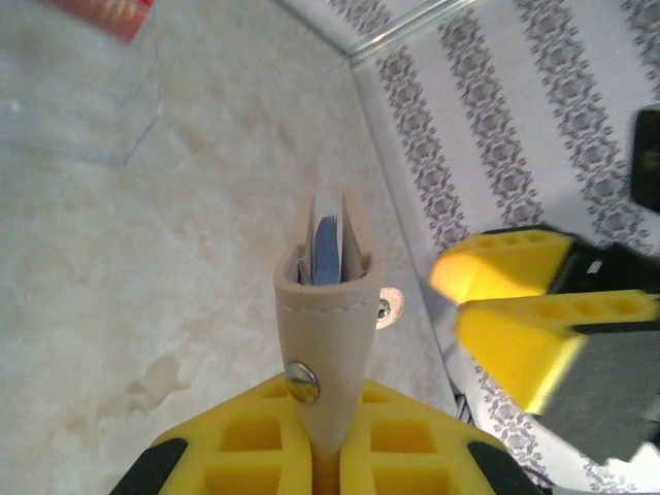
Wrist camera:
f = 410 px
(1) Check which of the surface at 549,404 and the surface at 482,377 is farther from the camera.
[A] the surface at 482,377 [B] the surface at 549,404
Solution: A
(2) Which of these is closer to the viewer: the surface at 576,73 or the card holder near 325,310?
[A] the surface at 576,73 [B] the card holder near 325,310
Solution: B
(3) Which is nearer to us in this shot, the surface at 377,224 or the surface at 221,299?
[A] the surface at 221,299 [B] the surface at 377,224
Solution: A
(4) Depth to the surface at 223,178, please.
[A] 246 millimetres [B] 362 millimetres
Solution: B
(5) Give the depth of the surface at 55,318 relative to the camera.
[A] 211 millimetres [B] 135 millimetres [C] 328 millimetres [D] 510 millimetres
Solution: A
